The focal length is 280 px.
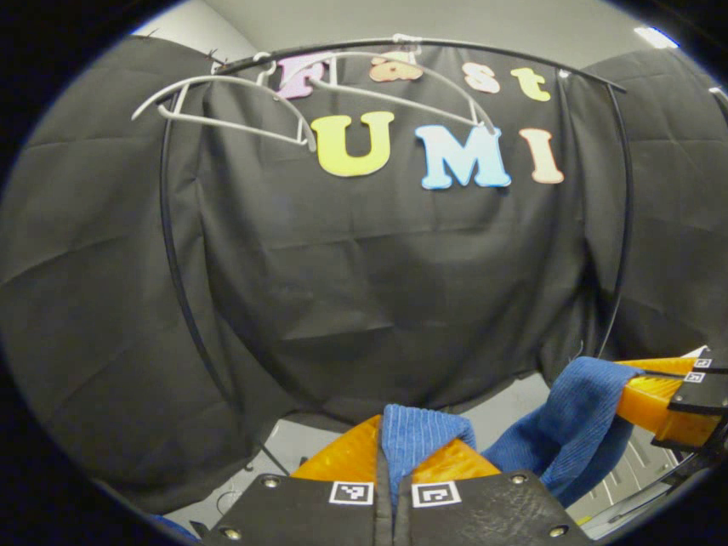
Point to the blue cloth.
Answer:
(573, 429)

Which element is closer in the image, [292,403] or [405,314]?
[405,314]

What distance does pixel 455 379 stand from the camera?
113.6 centimetres

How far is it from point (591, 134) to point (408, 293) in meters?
1.171

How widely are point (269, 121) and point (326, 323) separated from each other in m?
0.977

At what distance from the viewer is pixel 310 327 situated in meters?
1.034

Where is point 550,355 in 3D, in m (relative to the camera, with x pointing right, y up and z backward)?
(0.975, -0.506, -1.129)

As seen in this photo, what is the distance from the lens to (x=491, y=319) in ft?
3.432

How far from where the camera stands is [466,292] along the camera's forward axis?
0.980 meters

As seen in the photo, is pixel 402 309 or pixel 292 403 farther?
pixel 292 403

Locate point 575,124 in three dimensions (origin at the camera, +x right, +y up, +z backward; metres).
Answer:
(0.900, 0.758, -0.740)

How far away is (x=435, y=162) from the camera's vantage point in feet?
3.015

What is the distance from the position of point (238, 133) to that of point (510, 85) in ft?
3.968

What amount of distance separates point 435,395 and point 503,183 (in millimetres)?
1135

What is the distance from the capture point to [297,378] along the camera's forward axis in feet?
3.604

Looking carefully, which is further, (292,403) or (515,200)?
(292,403)

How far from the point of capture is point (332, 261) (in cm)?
97.3

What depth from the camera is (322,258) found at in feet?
3.190
